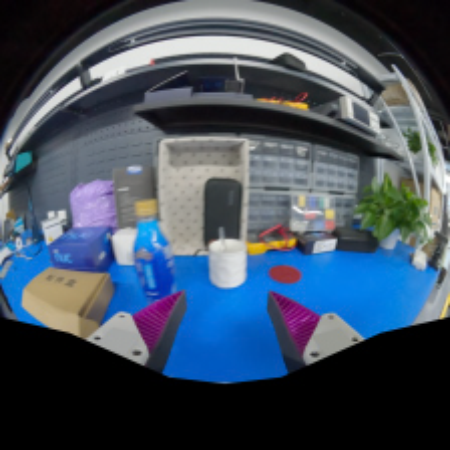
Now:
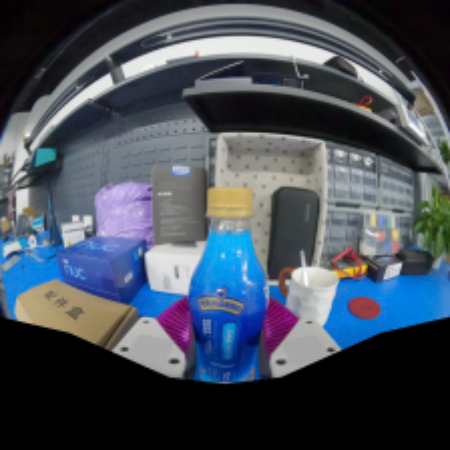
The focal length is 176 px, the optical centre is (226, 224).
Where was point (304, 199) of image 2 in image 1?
[227, 187]
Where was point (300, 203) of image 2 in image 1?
[224, 191]
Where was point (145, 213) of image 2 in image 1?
[110, 205]
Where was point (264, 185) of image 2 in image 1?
[199, 177]
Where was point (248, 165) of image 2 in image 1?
[186, 161]
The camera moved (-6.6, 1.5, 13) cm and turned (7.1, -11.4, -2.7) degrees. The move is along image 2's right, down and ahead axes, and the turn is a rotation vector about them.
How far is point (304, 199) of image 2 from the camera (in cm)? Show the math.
Match in image 1: (227, 187)
Lens distortion: too large to triangulate
Depth by eye ≈ 35.5 cm
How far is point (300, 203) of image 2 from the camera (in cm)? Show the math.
Match in image 1: (224, 191)
Lens distortion: too large to triangulate
Depth by eye ≈ 35.7 cm
